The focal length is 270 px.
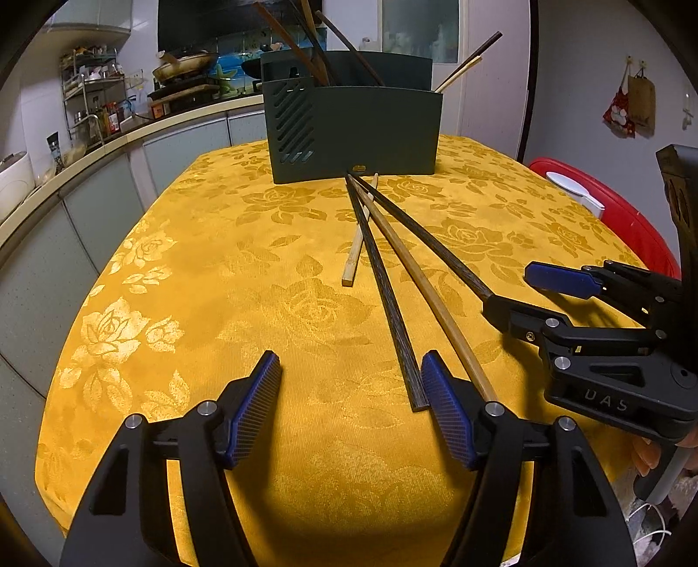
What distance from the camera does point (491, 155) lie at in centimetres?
44.9

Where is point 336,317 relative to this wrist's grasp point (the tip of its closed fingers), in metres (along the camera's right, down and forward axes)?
(-0.006, -0.019, 0.019)

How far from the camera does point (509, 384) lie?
114 millimetres

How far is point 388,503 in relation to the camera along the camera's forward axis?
0.08 metres

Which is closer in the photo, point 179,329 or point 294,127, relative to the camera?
point 179,329

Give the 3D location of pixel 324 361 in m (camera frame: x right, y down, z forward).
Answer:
(-0.012, 0.035, 0.129)

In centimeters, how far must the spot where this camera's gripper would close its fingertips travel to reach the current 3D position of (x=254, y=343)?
5.1

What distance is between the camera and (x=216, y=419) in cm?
6.5

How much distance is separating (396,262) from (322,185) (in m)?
0.16

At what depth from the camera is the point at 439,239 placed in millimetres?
206

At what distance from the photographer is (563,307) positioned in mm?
150

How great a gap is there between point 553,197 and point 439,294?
0.34 meters

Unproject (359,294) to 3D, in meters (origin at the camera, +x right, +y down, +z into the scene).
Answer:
(0.007, 0.003, 0.163)

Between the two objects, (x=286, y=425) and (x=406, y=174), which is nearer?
(x=286, y=425)

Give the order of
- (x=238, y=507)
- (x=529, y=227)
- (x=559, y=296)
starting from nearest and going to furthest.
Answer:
(x=238, y=507) < (x=559, y=296) < (x=529, y=227)

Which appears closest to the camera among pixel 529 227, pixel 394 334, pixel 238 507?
pixel 238 507

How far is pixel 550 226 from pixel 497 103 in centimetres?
77.0

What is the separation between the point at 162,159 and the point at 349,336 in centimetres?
109.6

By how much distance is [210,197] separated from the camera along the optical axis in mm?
285

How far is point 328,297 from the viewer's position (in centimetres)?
16.0

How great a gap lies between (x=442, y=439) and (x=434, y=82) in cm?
109.4

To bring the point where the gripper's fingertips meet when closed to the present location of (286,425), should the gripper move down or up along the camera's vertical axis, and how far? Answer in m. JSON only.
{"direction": "down", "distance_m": 0.024}

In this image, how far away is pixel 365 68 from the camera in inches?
9.68

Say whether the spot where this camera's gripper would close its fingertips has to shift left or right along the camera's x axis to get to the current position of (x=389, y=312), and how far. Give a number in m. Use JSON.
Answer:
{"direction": "right", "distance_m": 0.023}

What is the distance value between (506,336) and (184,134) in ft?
3.63

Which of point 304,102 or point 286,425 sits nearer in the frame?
point 286,425

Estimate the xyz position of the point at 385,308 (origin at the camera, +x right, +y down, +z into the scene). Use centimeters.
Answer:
(2.1, 1.1, 15.2)
